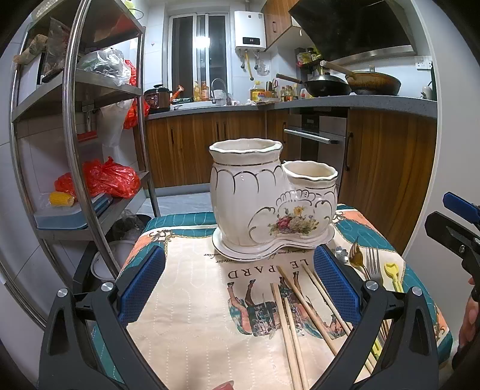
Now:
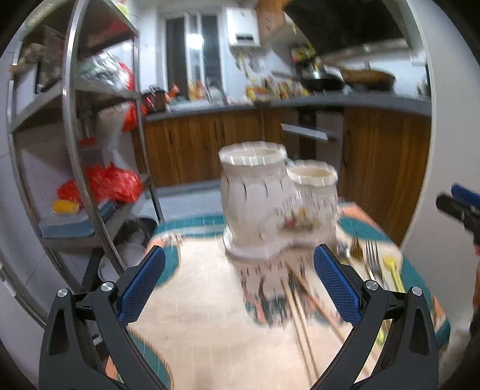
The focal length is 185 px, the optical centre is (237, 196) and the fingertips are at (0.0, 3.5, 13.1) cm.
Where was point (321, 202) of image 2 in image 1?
[318, 200]
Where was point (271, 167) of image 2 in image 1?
[264, 159]
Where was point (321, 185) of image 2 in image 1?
[319, 181]
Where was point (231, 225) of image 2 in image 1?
[220, 222]
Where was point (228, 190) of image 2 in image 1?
[217, 184]
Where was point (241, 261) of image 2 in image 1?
[230, 261]
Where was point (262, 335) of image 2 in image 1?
[246, 344]
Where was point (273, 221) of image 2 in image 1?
[264, 219]
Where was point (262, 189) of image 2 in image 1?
[253, 183]
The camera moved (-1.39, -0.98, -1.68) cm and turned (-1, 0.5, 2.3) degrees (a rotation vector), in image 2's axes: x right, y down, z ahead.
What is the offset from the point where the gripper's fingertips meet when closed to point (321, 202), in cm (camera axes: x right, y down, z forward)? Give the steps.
Match in image 1: (318, 200)
Lens distortion: small
Corrected for the turn = (318, 200) rotated by (1, -0.5, -2.3) degrees = (316, 194)
Parallax in y = 194 − 202 = -8 px, too small to triangulate
Depth by eye ≈ 22.3 cm
Right of the camera ≈ 10.8 cm
Down from the camera ≈ 0.7 cm
Offset = (right, down, depth) − fingertips = (10.8, 0.7, 22.3) − (0.0, 3.5, 13.1) = (10.8, -2.8, 9.2) cm
Would closing now pinch that exact spot? no
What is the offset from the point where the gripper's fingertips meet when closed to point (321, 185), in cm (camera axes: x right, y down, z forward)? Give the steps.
Match in image 1: (319, 181)
Lens distortion: small
Corrected for the turn = (319, 181) rotated by (1, -0.5, -2.3) degrees = (316, 175)
Parallax in y = 175 − 185 = -10 px
Pixels from centre = 175 − 196 = -21 px
Depth = (focal length × move down − pixels from centre × move ahead) ÷ parallax = (185 × (-0.98) − (-21) × (-1.68)) ÷ (-10) = (-181.3 − 35.28) ÷ (-10) = -216.58 ÷ (-10) = 21.7 cm
Right of the camera ≈ 10.5 cm
Down from the camera ≈ -1.4 cm
Offset = (right, down, depth) − fingertips = (10.5, -1.4, 21.7) − (0.0, 3.5, 13.1) = (10.5, -4.9, 8.6) cm
Would closing now pinch that exact spot? no
